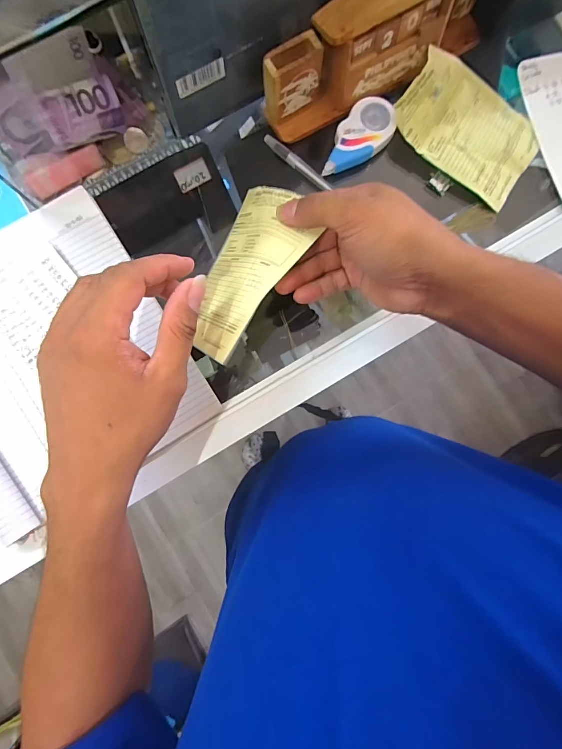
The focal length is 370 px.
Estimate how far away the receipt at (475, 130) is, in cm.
35.6
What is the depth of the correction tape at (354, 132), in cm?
35.8
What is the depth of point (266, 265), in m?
0.289
